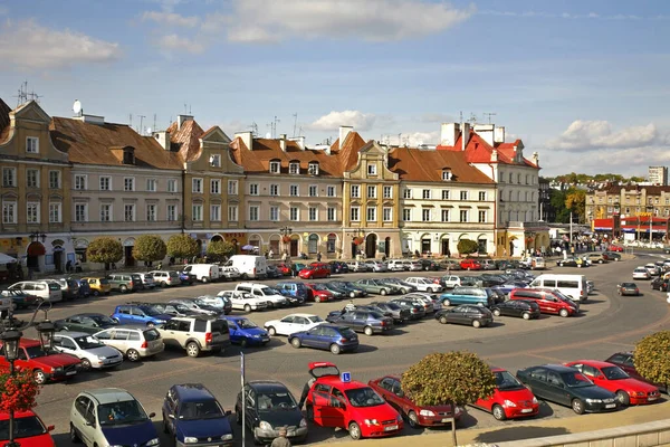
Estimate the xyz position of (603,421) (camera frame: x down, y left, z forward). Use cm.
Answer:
(604, -819, 2186)

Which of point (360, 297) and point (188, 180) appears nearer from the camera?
point (360, 297)

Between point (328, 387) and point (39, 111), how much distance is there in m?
50.1

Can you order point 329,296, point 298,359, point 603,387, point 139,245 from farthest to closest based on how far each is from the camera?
point 139,245
point 329,296
point 298,359
point 603,387

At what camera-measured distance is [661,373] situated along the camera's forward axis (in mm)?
22078

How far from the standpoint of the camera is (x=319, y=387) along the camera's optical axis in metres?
21.8

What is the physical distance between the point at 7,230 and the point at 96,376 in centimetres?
3677

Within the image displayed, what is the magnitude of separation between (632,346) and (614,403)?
506 inches

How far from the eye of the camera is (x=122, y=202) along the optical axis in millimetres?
69812

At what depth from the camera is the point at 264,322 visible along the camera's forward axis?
41.2 meters

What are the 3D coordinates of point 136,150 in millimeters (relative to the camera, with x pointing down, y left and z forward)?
(-7452, 20196, 73062)

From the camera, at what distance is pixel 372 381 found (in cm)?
2380

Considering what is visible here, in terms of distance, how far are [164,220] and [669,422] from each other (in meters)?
61.4

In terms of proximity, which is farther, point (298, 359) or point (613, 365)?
point (298, 359)

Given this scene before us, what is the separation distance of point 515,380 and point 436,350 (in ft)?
34.0

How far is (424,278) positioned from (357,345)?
25.8 metres

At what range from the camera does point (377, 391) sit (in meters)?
23.0

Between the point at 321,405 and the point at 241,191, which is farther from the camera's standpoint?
the point at 241,191

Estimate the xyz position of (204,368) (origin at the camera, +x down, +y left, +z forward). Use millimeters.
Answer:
(5883, 5292, 29172)

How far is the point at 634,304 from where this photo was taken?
2078 inches

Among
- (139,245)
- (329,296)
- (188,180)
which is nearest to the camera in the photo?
(329,296)

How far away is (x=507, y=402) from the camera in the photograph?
872 inches

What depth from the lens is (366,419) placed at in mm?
20109
